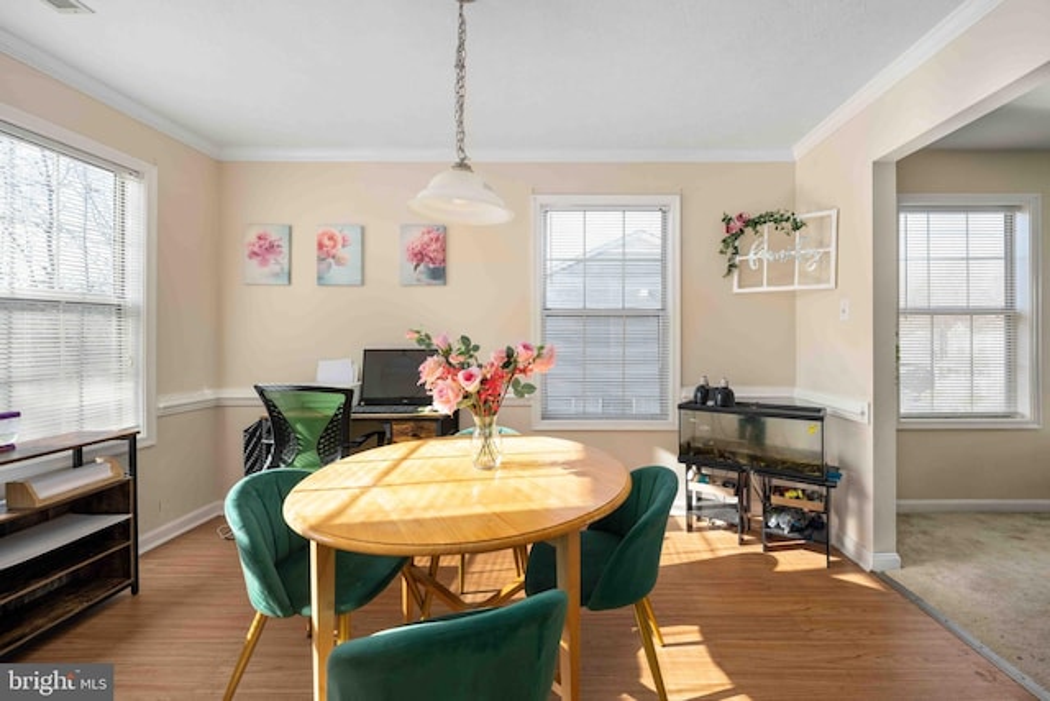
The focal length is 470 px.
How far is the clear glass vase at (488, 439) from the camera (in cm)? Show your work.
Opposite edges: (485, 415), (488, 470)
True size ≈ 22.4 cm
Size in pixels = √((488 - 485)² + (470 - 415)²) = 55 px
Distance = focal length × true size / size in pixels = 470 × 22.4 / 55 = 191.4 cm
